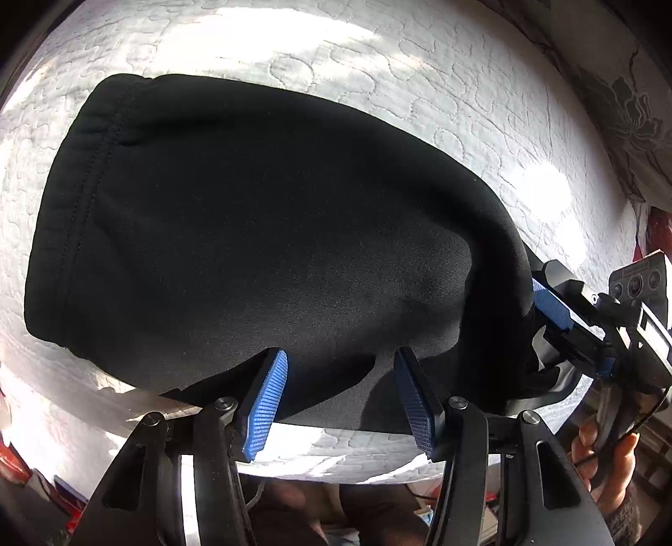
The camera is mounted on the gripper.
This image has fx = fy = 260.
Question: I'd like the distance from the camera to point 278,171. Tell me briefly.
Answer: I'd say 4.4 inches.

Question: farther from camera: point 357,401 or point 246,172? Tell me briefly.
Answer: Farther: point 357,401

Question: Give the depth of point 250,154 relative to the camera. Tell me briefly.
Answer: I'd say 4.2 inches.

Question: Guess how far point 214,373 is from the lens. Tell me briefly.
Answer: Roughly 4.4 inches.

Question: Camera distance of point 372,264? Tell me briefly.
Answer: The depth is 5.1 inches.

Question: If I'm looking through this camera, how far away is point 404,315? Tell me briefly.
Answer: Somewhere near 5.4 inches.

